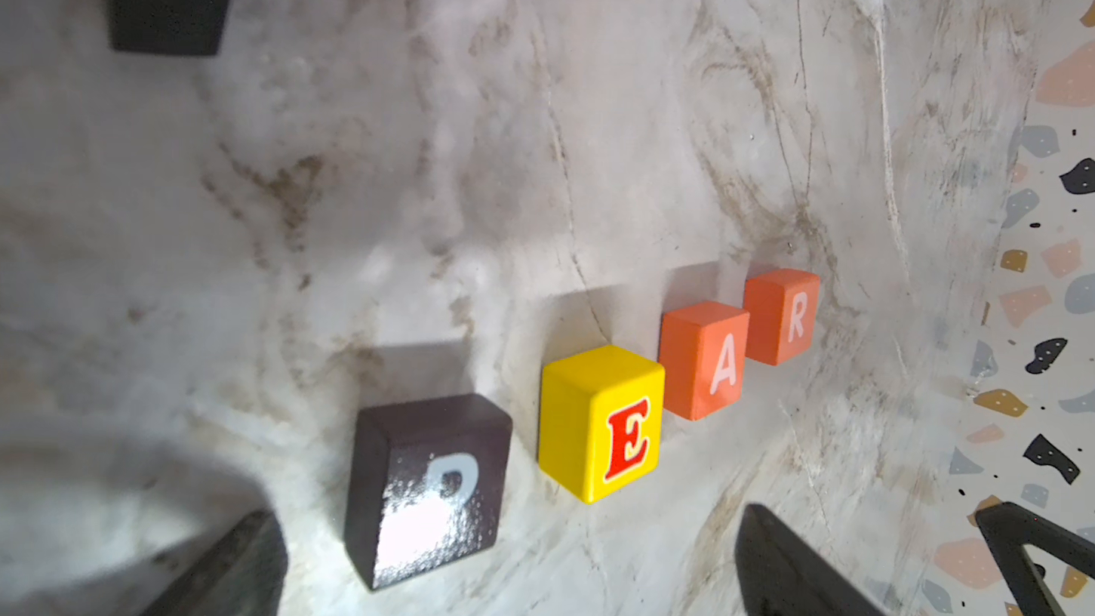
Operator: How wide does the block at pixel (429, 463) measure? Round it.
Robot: 0.03 m.
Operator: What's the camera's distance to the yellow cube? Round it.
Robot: 0.12 m.
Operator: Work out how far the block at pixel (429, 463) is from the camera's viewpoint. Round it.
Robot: 0.10 m.
